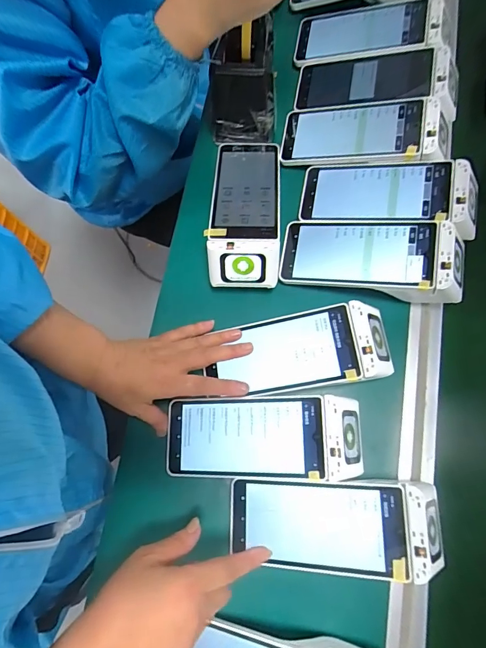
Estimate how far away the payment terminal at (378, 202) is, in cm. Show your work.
Opposite edges: (304, 179), (477, 201)
Physical size ≈ 20.3 cm
Size in pixels = √((477 - 304)² + (201 - 179)²) = 174 px
Focal length ≈ 400 px
Depth = focal length · physical size / size in pixels = 400 · 20.3 / 174 = 46.7 cm
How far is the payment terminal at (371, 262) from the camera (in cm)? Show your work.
Opposite edges: (281, 262), (464, 262)
Physical size ≈ 20.8 cm
Size in pixels = 464 - 281 = 183 px
Depth = focal length · physical size / size in pixels = 400 · 20.8 / 183 = 45.5 cm
